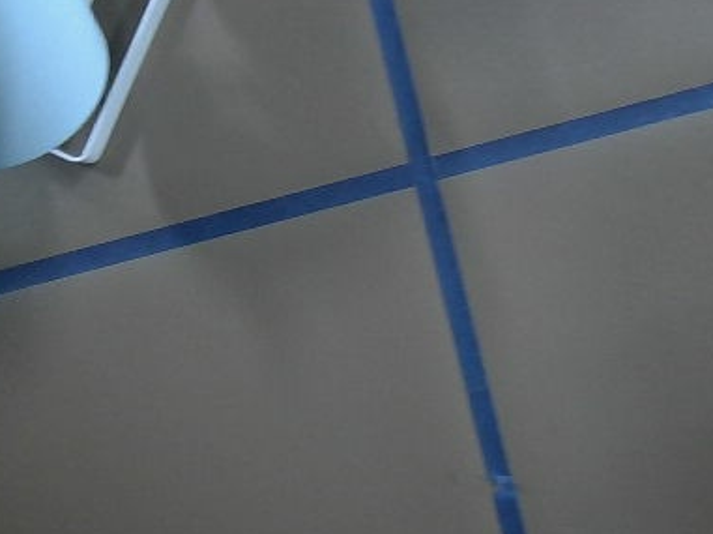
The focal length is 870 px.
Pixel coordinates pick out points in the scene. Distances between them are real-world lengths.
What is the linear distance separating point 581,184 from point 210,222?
0.155 m

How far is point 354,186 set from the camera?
0.363m

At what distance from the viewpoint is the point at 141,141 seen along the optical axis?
1.203 feet

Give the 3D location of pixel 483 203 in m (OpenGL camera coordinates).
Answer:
(0.053, 0.027, -0.361)

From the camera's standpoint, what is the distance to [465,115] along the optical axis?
0.360 m

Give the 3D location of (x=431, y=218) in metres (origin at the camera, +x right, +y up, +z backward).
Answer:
(0.031, 0.020, -0.362)

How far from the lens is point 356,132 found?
0.362 m

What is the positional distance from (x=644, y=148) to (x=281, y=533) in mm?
221

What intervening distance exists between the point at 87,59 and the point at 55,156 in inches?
3.24

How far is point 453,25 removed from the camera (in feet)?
1.176

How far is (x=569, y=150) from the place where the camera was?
0.358 meters

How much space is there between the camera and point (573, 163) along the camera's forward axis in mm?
358

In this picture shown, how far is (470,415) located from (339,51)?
161 millimetres

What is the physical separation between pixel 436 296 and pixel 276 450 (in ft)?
0.307

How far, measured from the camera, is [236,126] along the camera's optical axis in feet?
1.196

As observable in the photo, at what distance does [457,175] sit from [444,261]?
0.036m

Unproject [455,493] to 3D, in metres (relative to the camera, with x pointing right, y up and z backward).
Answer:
(0.042, -0.095, -0.366)

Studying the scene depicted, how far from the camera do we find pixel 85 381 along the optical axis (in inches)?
14.62
